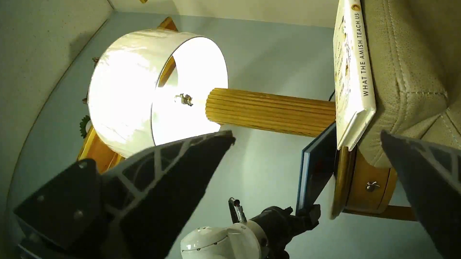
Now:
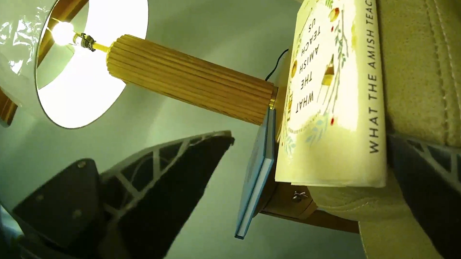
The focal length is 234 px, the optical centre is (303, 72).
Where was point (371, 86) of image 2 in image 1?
[361, 67]
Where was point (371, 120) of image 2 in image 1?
[362, 82]
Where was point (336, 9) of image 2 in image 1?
[345, 33]
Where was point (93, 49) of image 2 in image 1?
[191, 104]
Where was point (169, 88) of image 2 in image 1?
[255, 121]
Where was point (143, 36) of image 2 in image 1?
[227, 86]
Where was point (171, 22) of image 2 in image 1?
[244, 73]
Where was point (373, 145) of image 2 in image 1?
[364, 92]
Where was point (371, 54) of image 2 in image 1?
[360, 51]
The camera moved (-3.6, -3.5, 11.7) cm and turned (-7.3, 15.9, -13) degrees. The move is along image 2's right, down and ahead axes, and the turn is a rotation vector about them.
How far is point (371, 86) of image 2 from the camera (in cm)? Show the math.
Match in image 1: (361, 67)
Lens distortion: small
With the camera's turn undone = (361, 67) rotated by (7.3, -15.9, 13) degrees = (299, 43)
Disparity in x = 299 - 371 = -72 px
Pixels from centre = 299 - 303 = -4 px
Depth = (focal length * move right - pixels from centre * move ahead) / disparity = (234 * (-3.6) - (-4) * 11.7) / (-72) = (-842.4 - (-46.8)) / (-72) = -795.6 / (-72) = 11.1 cm
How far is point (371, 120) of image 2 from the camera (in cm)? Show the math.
Match in image 1: (362, 82)
Lens distortion: small
With the camera's turn undone = (362, 82) rotated by (7.3, -15.9, 13) degrees = (296, 58)
Disparity in x = 296 - 371 = -75 px
Pixels from centre = 296 - 303 = -7 px
Depth = (focal length * move right - pixels from centre * move ahead) / disparity = (234 * (-3.6) - (-7) * 11.7) / (-75) = (-842.4 - (-81.9)) / (-75) = -760.5 / (-75) = 10.1 cm
